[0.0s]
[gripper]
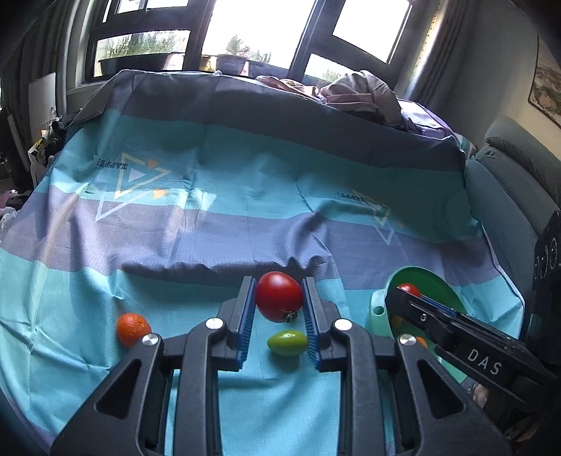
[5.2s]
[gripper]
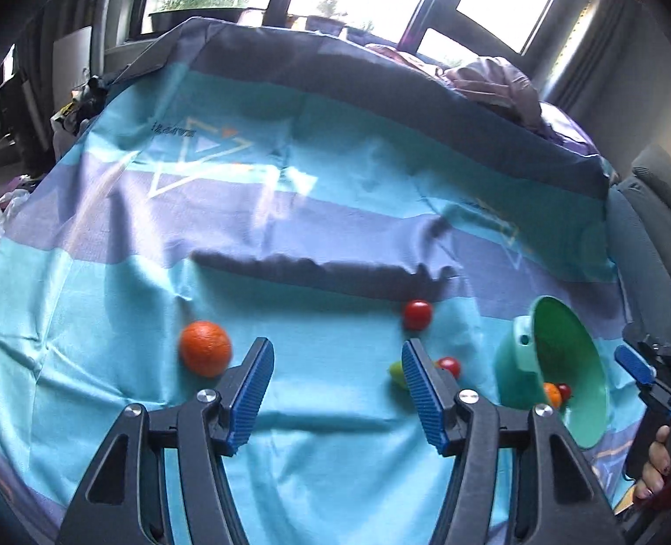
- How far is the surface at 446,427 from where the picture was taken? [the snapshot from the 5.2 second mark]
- Its depth is about 2.6 inches.
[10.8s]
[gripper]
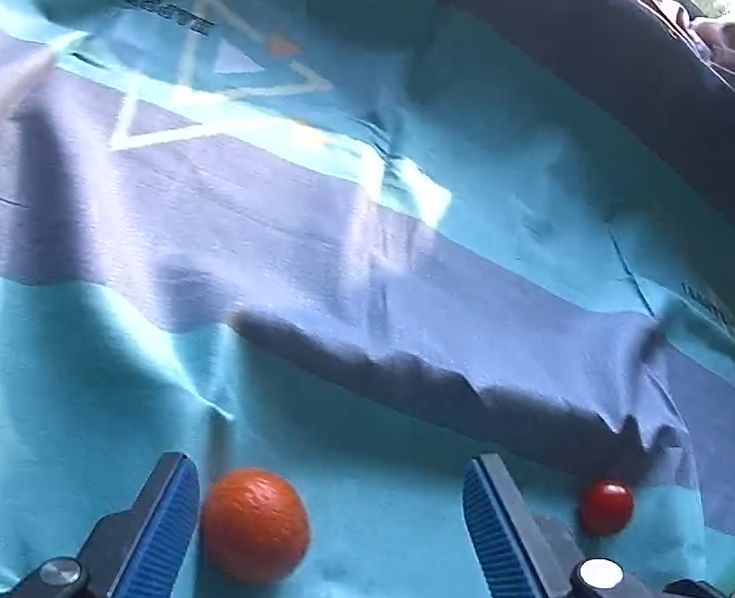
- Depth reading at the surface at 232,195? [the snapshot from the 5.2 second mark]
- Maybe 12.0 inches.
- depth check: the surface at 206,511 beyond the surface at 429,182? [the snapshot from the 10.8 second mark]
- no
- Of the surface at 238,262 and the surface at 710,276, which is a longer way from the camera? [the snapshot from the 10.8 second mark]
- The surface at 710,276, by depth.
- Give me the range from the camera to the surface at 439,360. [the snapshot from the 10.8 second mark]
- Close to 10.1 inches.
